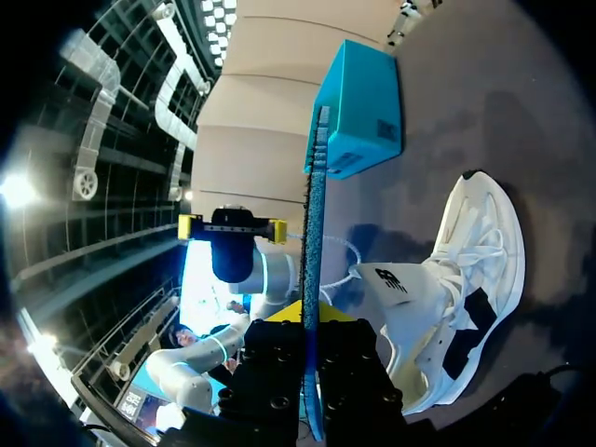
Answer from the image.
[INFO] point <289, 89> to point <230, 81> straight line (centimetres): 68
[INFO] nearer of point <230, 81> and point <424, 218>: point <424, 218>
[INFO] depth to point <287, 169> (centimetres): 180
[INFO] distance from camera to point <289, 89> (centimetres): 170
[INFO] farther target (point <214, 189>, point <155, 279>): point <155, 279>
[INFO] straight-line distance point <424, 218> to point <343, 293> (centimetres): 37
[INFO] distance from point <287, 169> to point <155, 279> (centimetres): 603
